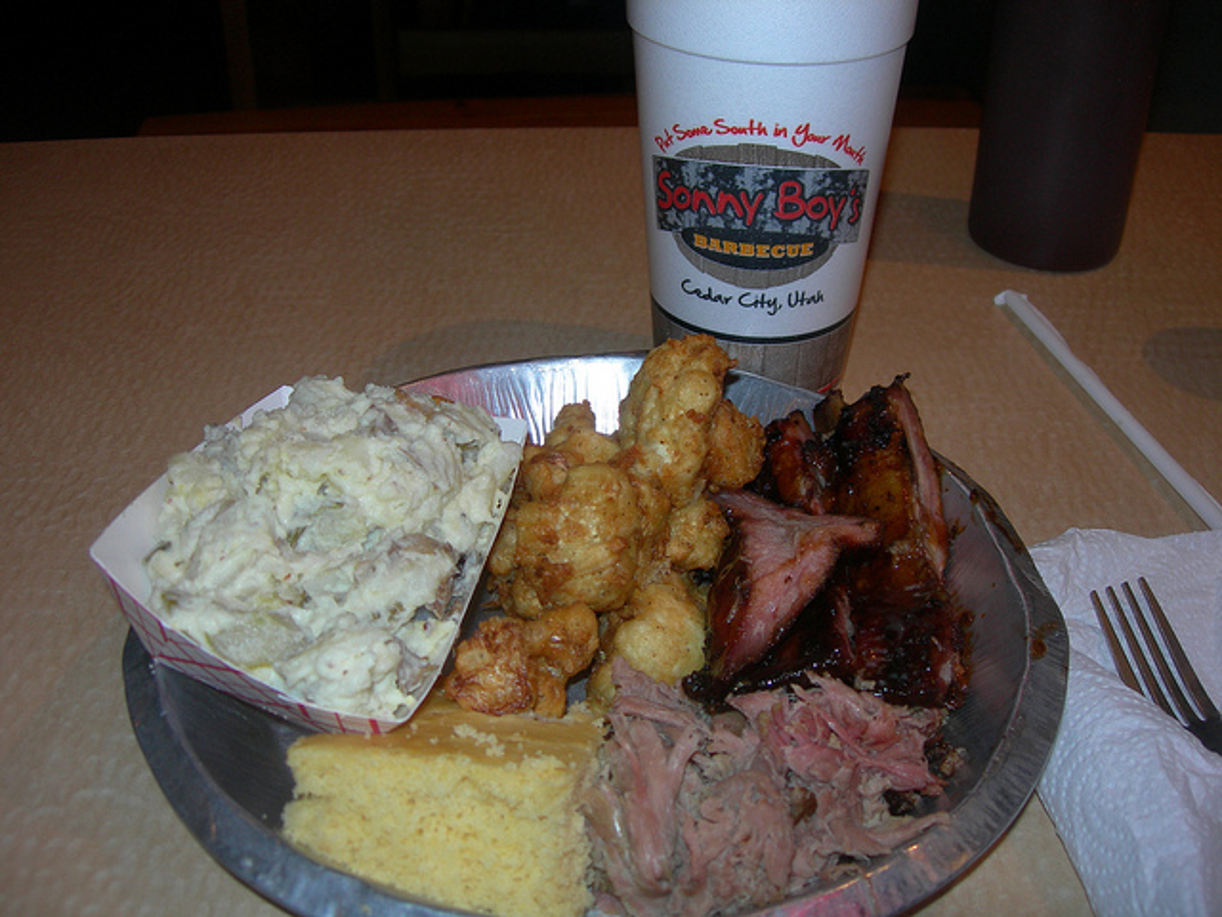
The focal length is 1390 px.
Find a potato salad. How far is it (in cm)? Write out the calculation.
Location: (333, 541)
Opposite edges: (165, 621), (516, 446)
Size in pixels = √((516 - 165)² + (621 - 446)²) = 392 px
True size ≈ 10.3 cm
Distance = focal length × true size / size in pixels = 1390 × 10.3 / 392 = 36.5 cm
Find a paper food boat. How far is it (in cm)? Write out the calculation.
Location: (209, 665)
Opposite edges: (113, 589), (461, 619)
Size in pixels = √((461 - 113)² + (619 - 589)²) = 349 px
True size ≈ 8.9 cm
Distance = focal length × true size / size in pixels = 1390 × 8.9 / 349 = 35.4 cm
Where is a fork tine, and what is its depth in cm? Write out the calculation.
Location: (1177, 654)
Opposite edges: (1138, 577), (1209, 715)
Size in pixels = √((1209 - 1138)² + (715 - 577)²) = 155 px
True size ≈ 4.4 cm
Distance = focal length × true size / size in pixels = 1390 × 4.4 / 155 = 39.5 cm
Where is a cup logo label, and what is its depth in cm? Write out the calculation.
Location: (757, 213)
Opposite edges: (655, 205), (862, 220)
Size in pixels = √((862 - 655)² + (220 - 205)²) = 208 px
True size ≈ 6.4 cm
Distance = focal length × true size / size in pixels = 1390 × 6.4 / 208 = 42.8 cm
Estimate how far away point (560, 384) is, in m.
0.476
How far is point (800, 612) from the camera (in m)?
0.387
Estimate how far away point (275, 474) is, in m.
0.366
